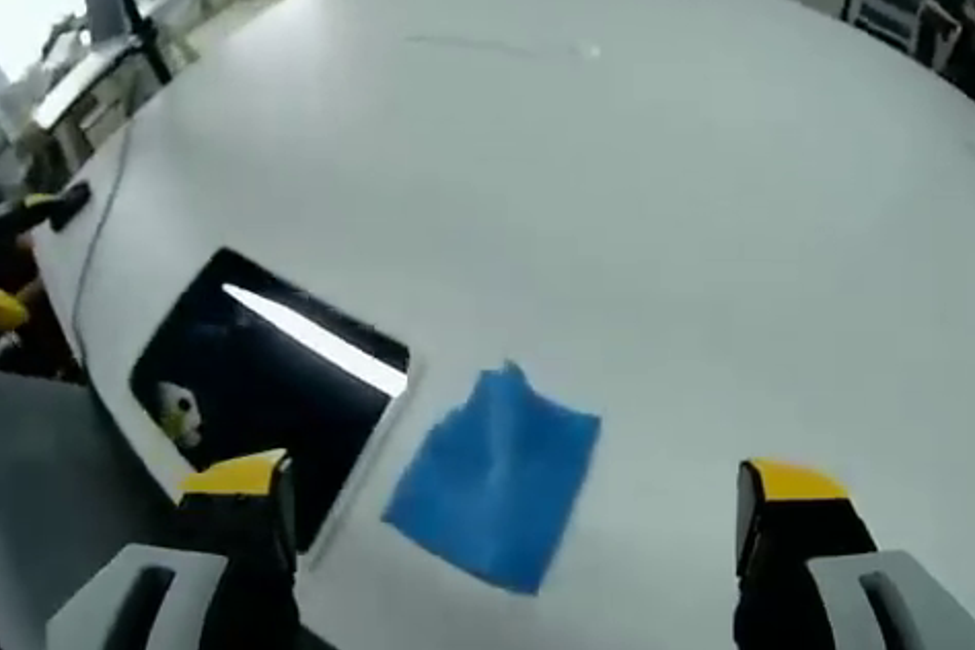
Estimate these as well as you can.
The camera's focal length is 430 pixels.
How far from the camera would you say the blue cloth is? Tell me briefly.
21.2 centimetres.
